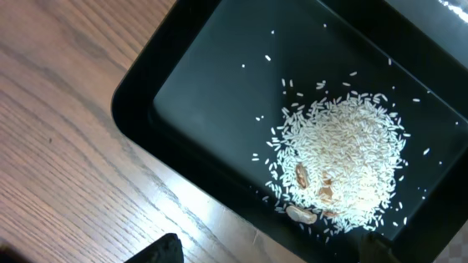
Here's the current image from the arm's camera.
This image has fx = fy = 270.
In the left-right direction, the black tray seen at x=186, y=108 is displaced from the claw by 7.0 cm left.
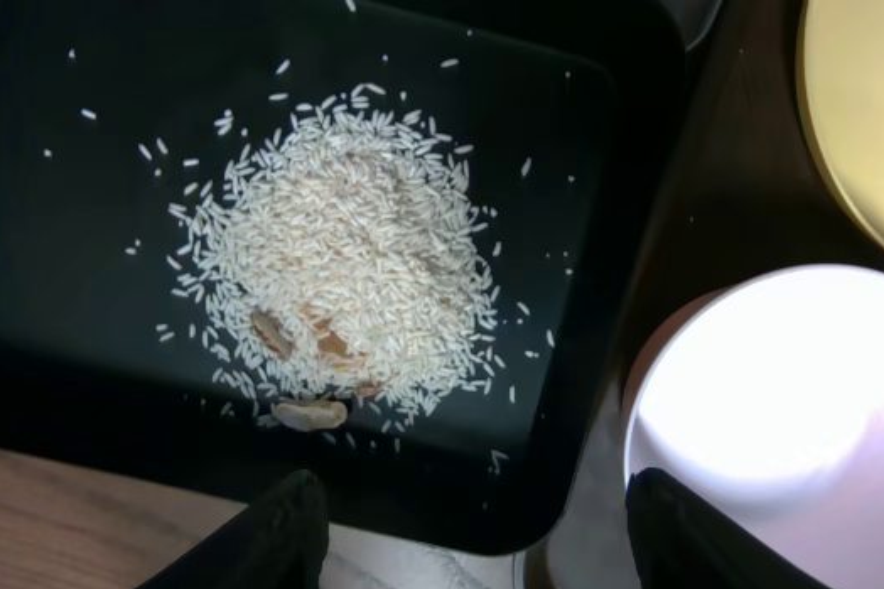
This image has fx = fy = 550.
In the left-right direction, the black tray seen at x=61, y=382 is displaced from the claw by 16.1 cm left.
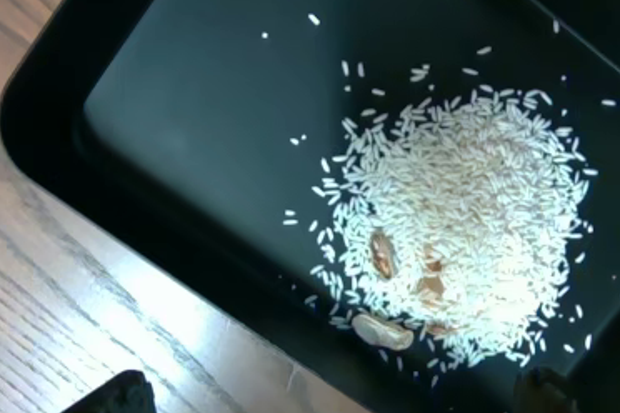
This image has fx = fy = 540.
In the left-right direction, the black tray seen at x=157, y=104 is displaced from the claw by 7.3 cm left.
